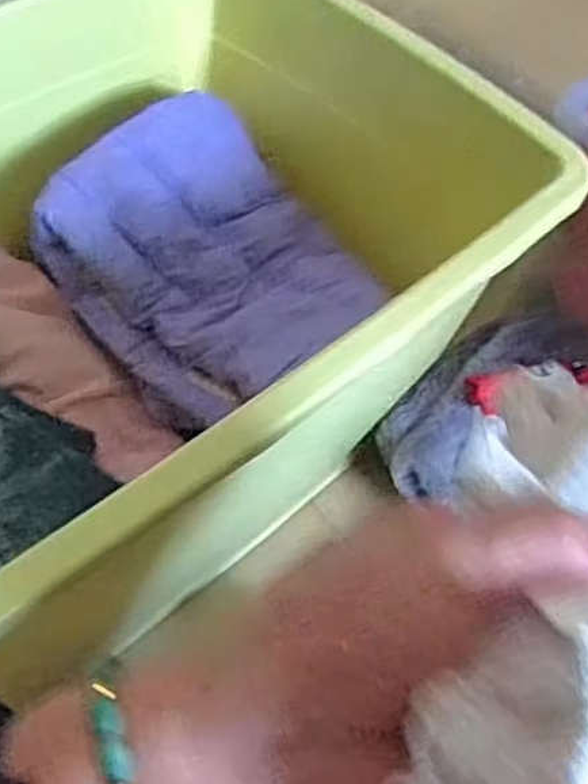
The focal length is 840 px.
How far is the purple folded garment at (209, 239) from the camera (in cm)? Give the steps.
Edge pixels: (94, 142), (289, 372)
Real span ≈ 26.0 cm
Span in pixels = sqrt((289 - 94)^2 + (372 - 142)^2) = 302 px
Distance = focal length * real span / span in pixels = 840 * 26.0 / 302 = 72.3 cm
